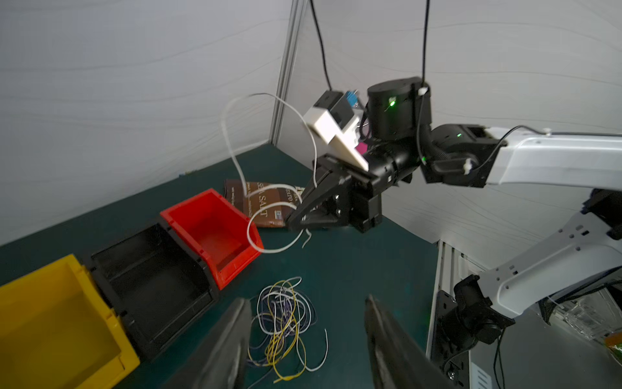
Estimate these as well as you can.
the yellow bin located at (65, 346) side relative to gripper (left/right) ... left
the yellow bin located at (65, 346) above/below tool axis (wrist cam) (m) ... 0.238 down
the yellow bin located at (65, 346) distance along gripper axis (m) ... 0.118
